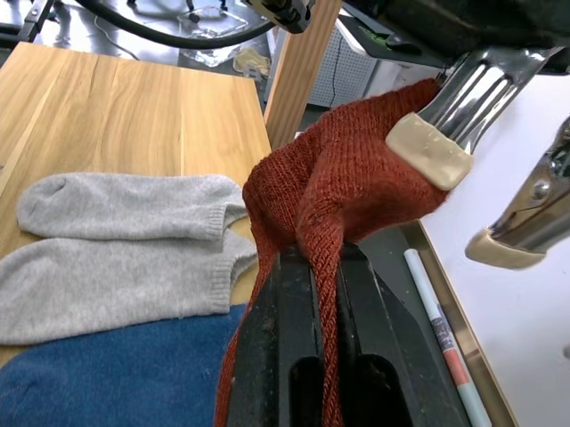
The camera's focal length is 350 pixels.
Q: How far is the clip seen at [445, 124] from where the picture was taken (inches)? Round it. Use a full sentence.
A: The depth of the clip seen at [445, 124] is 3in.
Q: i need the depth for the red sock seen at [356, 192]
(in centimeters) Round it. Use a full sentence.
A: From the lens, the red sock seen at [356, 192] is about 8cm away.
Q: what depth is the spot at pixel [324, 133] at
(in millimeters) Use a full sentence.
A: The z-distance from the camera to the spot at pixel [324, 133] is 96mm.
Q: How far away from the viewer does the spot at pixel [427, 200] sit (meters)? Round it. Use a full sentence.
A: From the viewpoint of this photo, the spot at pixel [427, 200] is 0.08m away.
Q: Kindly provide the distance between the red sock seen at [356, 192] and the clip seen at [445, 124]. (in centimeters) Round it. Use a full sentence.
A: Measured point to point, the red sock seen at [356, 192] and the clip seen at [445, 124] are 3cm apart.
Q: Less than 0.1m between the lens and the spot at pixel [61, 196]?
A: no
